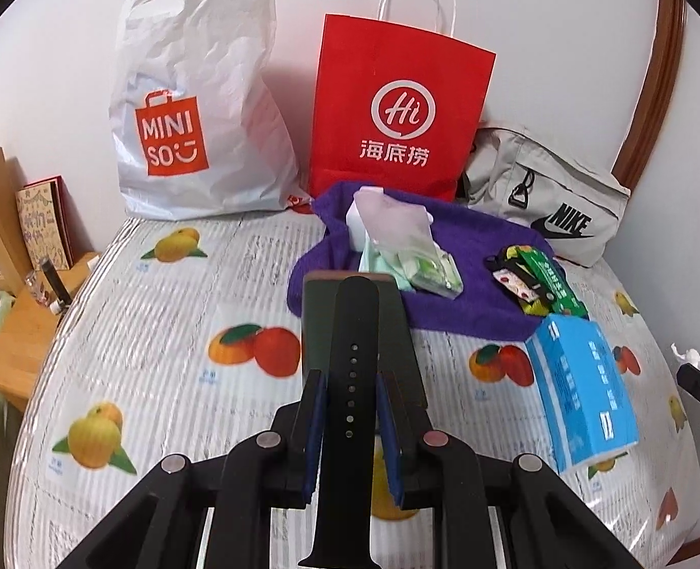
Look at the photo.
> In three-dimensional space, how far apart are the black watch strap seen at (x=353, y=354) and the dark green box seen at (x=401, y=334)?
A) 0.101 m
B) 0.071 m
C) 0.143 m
A
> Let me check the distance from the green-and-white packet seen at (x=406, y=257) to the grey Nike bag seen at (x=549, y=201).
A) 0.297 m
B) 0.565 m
A
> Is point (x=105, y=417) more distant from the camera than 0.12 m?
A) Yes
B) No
A
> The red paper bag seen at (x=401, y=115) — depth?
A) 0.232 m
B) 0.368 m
B
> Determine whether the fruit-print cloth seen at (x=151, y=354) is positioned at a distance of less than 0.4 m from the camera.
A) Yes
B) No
A
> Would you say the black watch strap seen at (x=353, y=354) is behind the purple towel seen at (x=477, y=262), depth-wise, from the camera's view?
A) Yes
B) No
B
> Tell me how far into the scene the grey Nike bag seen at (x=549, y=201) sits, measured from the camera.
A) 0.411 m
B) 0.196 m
A
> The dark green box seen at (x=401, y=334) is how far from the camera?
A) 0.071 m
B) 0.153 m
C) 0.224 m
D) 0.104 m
C
